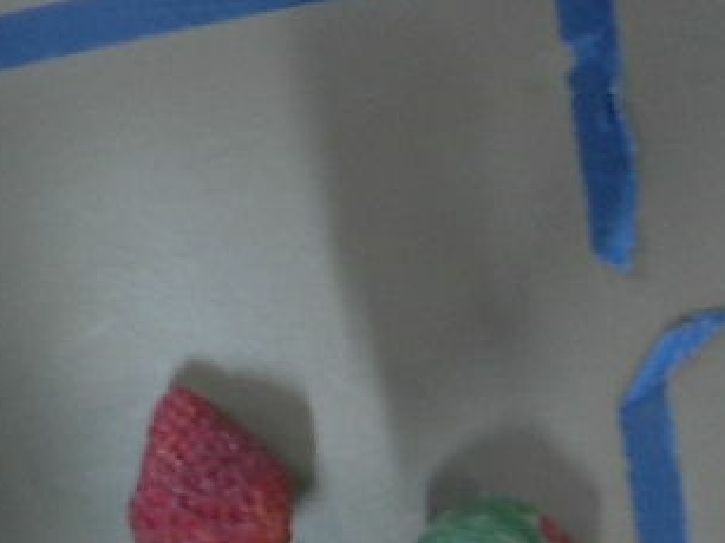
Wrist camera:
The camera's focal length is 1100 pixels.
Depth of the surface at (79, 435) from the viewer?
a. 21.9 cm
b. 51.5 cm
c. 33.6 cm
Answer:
a
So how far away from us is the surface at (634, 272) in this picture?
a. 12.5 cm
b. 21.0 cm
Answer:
b
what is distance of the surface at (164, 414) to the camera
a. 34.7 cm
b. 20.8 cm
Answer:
b
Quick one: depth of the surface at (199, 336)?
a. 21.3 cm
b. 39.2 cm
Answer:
a
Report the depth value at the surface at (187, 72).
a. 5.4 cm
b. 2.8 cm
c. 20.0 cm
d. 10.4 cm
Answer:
c
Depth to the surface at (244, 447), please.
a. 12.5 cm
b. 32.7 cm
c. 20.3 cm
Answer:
c
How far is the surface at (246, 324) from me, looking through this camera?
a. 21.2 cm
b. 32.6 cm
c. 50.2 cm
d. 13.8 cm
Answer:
a
